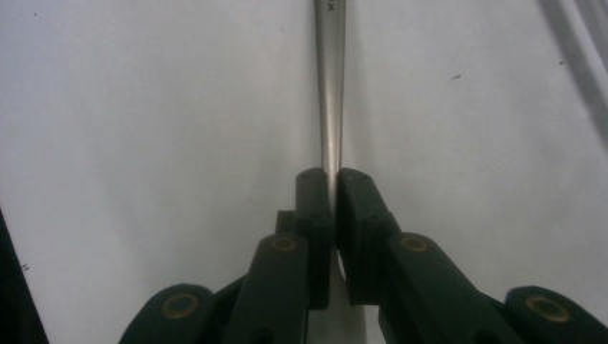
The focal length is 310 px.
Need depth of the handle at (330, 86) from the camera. About 10.9 cm from the camera.
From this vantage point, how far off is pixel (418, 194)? Maybe 12.3 cm.
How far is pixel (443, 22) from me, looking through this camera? Roughly 12.3 cm.
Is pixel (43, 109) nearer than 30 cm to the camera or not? Yes
